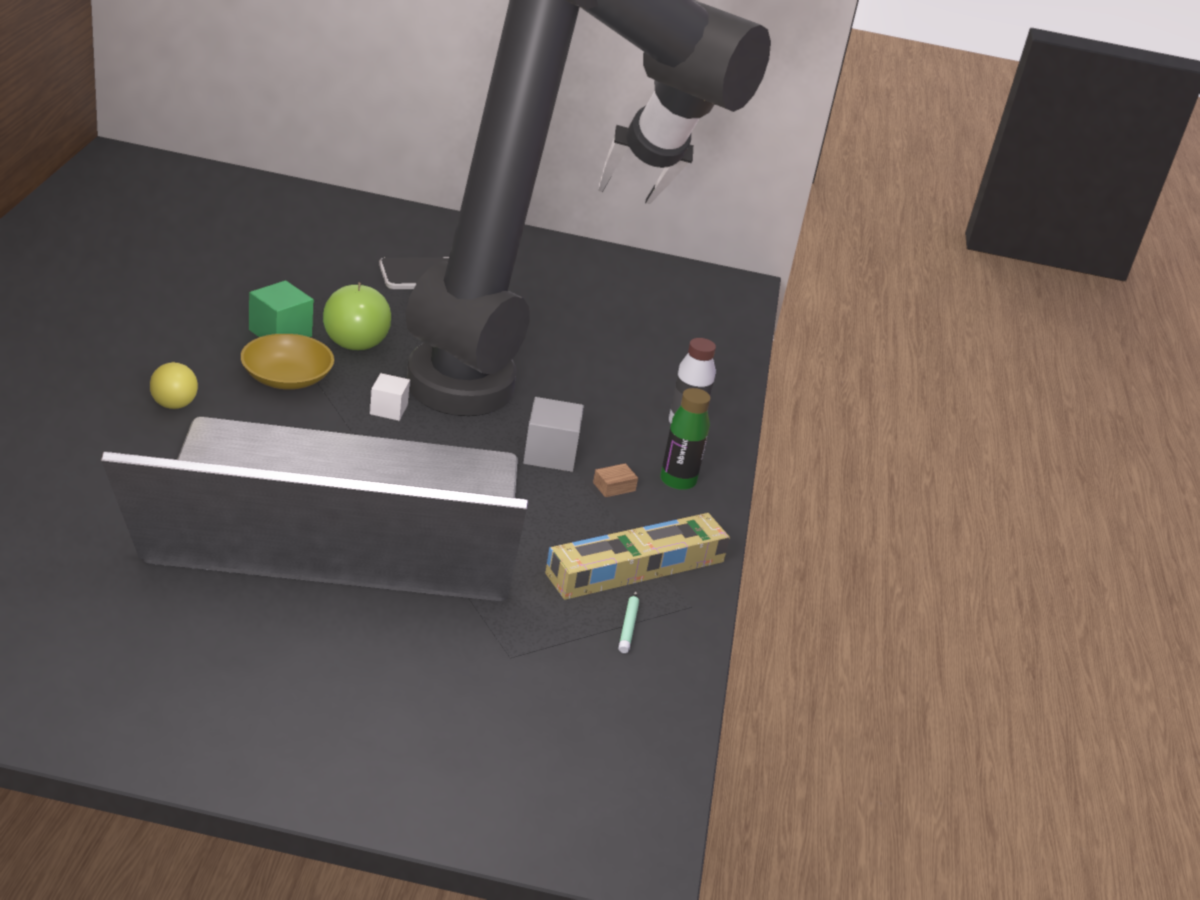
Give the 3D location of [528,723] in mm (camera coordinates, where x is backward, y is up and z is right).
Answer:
(-1341, -245, -64)

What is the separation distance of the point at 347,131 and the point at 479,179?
1.855 feet

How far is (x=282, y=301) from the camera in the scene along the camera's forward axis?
5.811 feet

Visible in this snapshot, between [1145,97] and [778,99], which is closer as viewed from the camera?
[778,99]

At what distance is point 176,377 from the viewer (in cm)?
162.5

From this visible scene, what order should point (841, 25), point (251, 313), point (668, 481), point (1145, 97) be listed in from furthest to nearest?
1. point (1145, 97)
2. point (841, 25)
3. point (251, 313)
4. point (668, 481)

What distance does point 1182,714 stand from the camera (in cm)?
281.3

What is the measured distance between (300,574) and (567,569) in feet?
0.85

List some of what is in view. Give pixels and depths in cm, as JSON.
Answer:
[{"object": "box", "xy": [636, 555], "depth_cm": 150.4}, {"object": "laptop", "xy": [326, 509], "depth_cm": 130.0}]

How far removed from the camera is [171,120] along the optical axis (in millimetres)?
2150

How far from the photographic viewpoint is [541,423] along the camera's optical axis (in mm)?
1636

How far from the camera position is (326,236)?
2.03 metres

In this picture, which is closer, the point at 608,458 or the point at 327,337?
the point at 608,458

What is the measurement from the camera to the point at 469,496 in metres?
1.27

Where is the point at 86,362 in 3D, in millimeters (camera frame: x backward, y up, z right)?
(-1704, 100, -585)

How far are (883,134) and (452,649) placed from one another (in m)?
3.97

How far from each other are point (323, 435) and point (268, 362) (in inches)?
6.57

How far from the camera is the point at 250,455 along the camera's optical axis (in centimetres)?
158.4
